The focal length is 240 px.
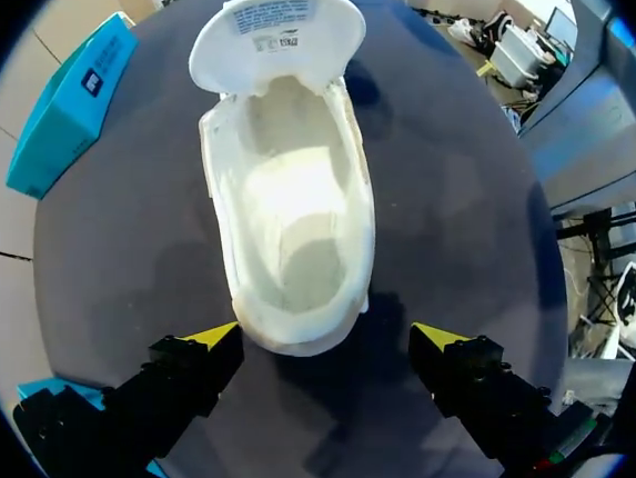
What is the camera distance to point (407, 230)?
0.20 meters

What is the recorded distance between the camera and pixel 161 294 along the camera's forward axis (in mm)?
200

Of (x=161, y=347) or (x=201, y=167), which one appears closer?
(x=161, y=347)

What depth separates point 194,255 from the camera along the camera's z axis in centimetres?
20.6

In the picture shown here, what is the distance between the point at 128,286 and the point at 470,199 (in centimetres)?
39.1

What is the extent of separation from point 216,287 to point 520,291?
0.32 metres

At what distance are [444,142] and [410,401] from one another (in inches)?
10.80

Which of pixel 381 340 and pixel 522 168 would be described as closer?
pixel 381 340

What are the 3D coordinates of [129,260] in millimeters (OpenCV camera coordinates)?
(-220, 25, 207)

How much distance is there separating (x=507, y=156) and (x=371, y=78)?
0.20 meters

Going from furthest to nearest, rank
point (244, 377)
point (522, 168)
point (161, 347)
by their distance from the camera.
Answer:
point (522, 168) > point (244, 377) > point (161, 347)

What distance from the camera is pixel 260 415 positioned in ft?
0.58

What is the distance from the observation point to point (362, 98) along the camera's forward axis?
0.755 feet

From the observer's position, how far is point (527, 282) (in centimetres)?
18.8

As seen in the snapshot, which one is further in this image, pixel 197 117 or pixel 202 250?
pixel 197 117

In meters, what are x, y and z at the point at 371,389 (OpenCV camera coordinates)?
(0.047, 0.138, 0.180)

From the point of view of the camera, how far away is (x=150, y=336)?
0.632 feet

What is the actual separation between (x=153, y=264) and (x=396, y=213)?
25.3 cm

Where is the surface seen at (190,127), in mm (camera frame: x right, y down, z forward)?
(-157, -135, 232)

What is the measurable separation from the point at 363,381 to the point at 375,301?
0.08m

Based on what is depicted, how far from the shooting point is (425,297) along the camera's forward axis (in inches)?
7.59

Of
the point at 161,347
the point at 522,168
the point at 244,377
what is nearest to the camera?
the point at 161,347

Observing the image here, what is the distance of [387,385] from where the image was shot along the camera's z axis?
18.0cm
